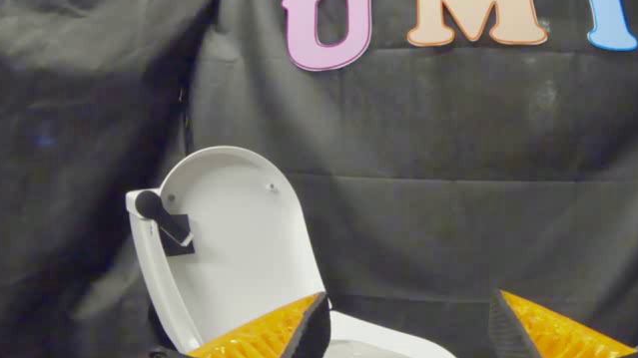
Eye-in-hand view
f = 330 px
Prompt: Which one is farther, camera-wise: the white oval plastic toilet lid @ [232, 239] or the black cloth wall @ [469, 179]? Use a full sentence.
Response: Of the white oval plastic toilet lid @ [232, 239] and the black cloth wall @ [469, 179], the more remote from the camera is the black cloth wall.

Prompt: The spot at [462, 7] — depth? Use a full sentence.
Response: The spot at [462, 7] has a depth from the camera of 0.640 m.

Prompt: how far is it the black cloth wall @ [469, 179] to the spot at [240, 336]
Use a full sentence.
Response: Between the black cloth wall @ [469, 179] and the spot at [240, 336], the distance is 0.727 m.

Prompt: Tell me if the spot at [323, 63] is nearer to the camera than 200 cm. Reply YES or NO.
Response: YES

